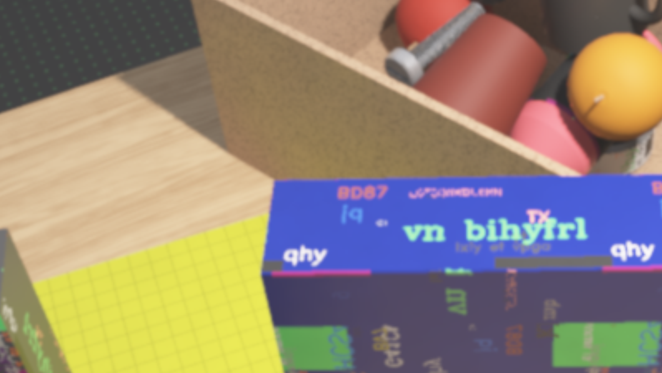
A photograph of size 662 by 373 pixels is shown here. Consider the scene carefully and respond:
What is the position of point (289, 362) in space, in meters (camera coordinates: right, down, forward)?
(-0.020, 0.085, 0.638)

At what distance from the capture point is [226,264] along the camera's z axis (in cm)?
99.1

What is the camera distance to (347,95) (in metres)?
0.896

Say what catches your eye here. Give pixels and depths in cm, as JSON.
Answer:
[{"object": "bolt", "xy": [432, 47], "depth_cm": 95.0}, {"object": "box", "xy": [475, 367], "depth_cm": 63.0}]

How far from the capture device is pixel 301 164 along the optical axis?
3.286ft

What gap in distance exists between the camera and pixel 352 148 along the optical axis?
3.066 ft

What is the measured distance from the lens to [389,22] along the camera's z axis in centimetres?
115.5

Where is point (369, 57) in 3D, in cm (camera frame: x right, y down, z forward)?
(3.3, -11.1, 113.3)

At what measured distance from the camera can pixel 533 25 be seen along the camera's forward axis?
111.4 centimetres

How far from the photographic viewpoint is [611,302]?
587 mm

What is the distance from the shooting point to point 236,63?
97.4 cm
